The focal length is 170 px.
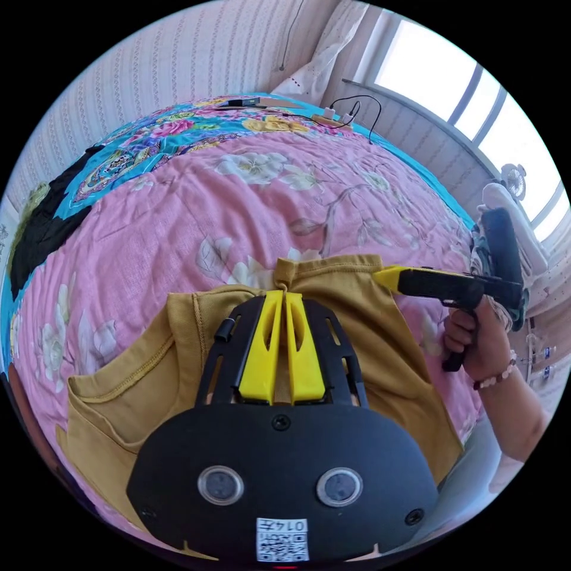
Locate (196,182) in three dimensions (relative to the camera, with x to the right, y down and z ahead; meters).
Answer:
(-0.147, -0.178, 0.216)

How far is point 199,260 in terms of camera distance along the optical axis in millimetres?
177

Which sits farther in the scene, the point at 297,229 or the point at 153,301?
the point at 297,229

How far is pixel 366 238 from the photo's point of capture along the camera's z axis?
0.801 feet

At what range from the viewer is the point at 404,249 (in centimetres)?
26.1

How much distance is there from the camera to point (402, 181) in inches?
16.55

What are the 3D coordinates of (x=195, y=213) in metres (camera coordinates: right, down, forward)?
(-0.125, -0.108, 0.197)

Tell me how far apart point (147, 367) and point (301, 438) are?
173 mm

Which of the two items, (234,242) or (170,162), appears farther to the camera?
(170,162)

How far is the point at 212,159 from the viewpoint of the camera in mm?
259

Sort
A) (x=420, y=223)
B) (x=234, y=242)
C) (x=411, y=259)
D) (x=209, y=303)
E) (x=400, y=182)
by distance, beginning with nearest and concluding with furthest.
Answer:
1. (x=209, y=303)
2. (x=234, y=242)
3. (x=411, y=259)
4. (x=420, y=223)
5. (x=400, y=182)

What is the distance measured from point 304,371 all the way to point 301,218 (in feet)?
0.68

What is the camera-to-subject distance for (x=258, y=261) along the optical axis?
19.1cm

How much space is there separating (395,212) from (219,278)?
1.261 ft

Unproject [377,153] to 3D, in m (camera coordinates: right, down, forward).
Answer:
(0.386, -0.585, 0.499)

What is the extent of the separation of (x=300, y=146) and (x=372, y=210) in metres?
0.28

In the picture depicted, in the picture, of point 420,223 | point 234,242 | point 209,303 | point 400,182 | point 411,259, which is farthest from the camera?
point 400,182

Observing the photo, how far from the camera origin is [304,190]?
251 mm

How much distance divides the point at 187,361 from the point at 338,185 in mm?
368

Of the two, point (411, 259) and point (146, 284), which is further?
point (411, 259)

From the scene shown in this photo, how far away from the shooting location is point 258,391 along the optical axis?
61 mm

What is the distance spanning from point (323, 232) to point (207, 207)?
0.17m

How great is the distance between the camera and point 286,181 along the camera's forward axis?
0.25m
